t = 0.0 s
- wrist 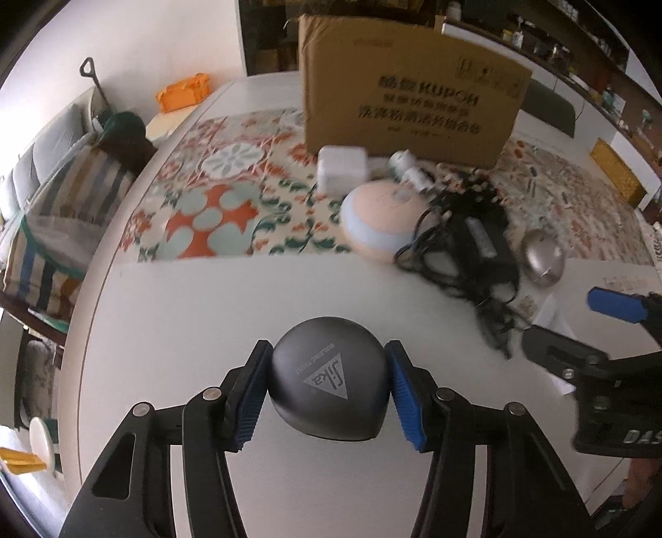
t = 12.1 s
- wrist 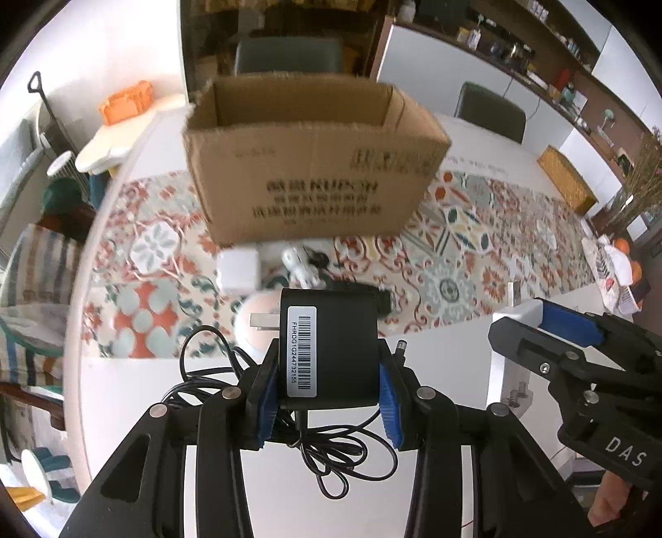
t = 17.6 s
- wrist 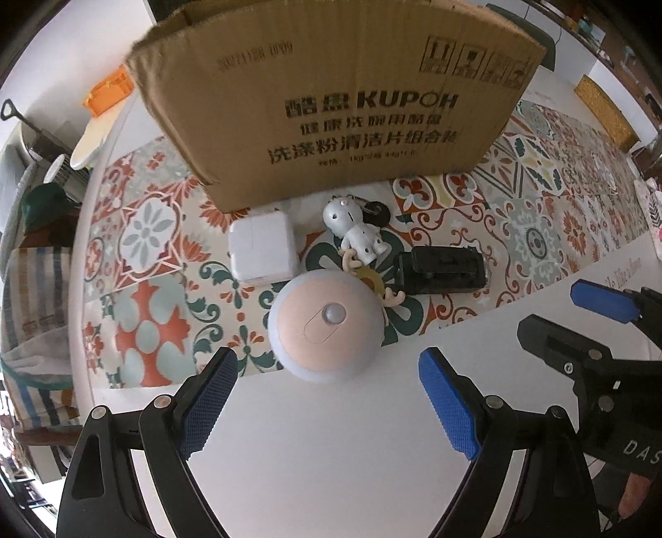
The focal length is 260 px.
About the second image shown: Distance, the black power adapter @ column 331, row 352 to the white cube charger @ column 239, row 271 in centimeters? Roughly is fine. ~17 cm
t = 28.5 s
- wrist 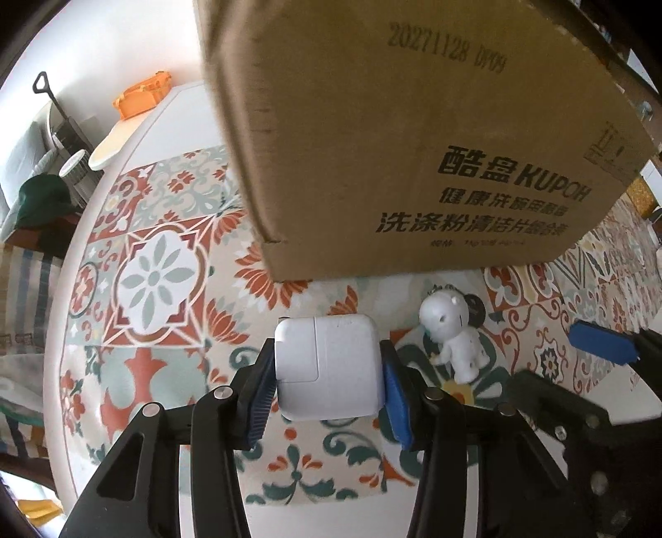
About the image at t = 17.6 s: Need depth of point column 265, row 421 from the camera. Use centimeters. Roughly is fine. 16 cm.
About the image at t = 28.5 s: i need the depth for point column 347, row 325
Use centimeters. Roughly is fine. About 10 cm.
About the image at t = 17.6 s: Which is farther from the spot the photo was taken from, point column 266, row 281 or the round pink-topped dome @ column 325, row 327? Point column 266, row 281 is the farther one.
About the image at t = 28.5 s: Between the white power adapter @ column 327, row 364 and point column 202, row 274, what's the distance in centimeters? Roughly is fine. It comes to 11 cm.
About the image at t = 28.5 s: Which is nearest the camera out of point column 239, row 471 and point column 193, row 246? Point column 239, row 471 is nearer the lens.
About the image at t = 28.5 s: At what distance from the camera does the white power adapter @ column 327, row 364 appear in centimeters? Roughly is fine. 9 cm from the camera.
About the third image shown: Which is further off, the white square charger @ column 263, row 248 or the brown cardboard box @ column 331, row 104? I'd go with the white square charger.
